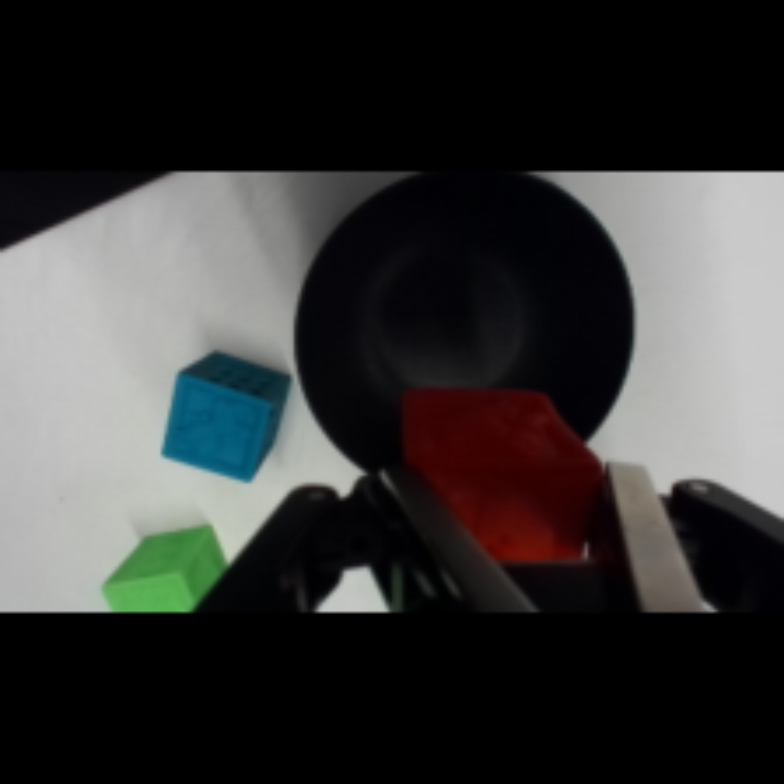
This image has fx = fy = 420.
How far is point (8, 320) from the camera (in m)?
0.281
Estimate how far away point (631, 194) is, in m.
0.252
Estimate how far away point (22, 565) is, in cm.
33.7
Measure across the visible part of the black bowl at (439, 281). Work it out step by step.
Real size ≈ 17.4 cm
Edge pixels: (298, 338), (627, 289)
Size in the image = √((627 − 298)² + (338 − 289)²) = 333 px
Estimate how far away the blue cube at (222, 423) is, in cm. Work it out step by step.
Real size ≈ 7.3 cm
Edge pixels: (208, 471), (241, 360)
Size in the image = √((241 − 208)² + (471 − 360)²) = 116 px
Depth = focal length × real size / size in the image = 420 × 7.3 / 116 = 26.4 cm
